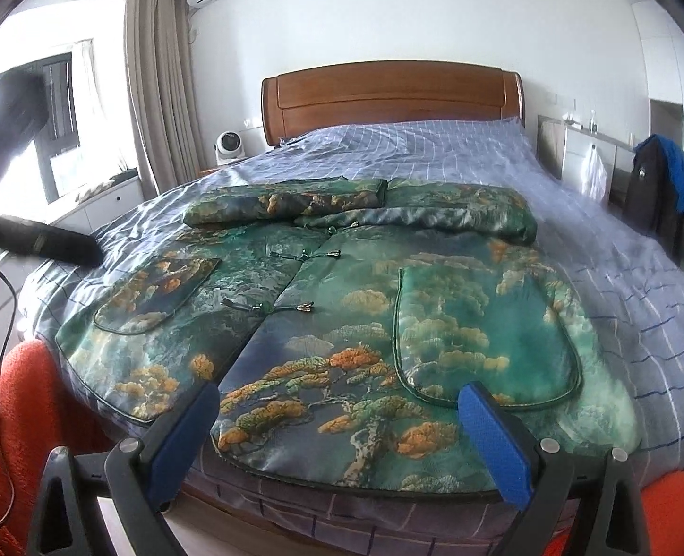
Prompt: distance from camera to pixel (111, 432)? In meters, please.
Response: 0.252 meters, roughly.

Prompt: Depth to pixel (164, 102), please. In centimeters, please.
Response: 167.8 centimeters.

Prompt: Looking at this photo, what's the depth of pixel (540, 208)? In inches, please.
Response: The depth is 20.1 inches.

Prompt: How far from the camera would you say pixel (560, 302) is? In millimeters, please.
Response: The depth is 200 millimeters.

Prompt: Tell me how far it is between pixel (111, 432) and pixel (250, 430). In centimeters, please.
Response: Roughly 30.8 centimeters.

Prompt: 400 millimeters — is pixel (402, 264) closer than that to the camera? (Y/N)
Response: Y

